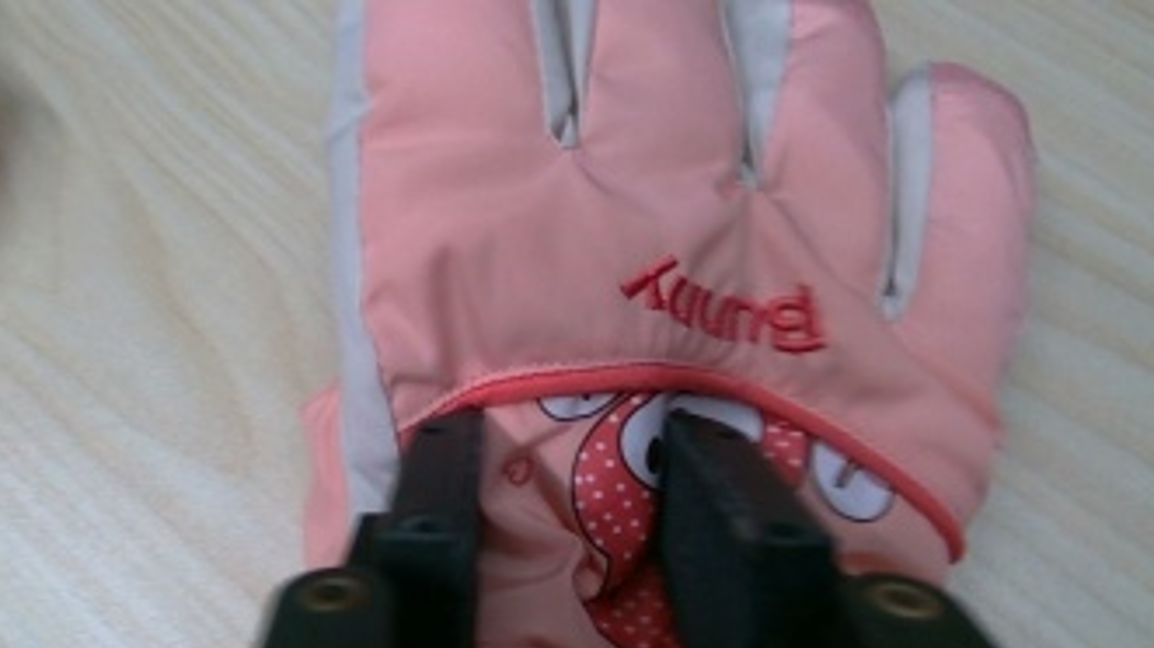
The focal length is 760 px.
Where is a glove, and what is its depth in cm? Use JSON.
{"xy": [660, 224], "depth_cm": 9.5}
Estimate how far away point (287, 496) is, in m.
0.133
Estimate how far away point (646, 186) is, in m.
0.097
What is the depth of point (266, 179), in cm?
15.0
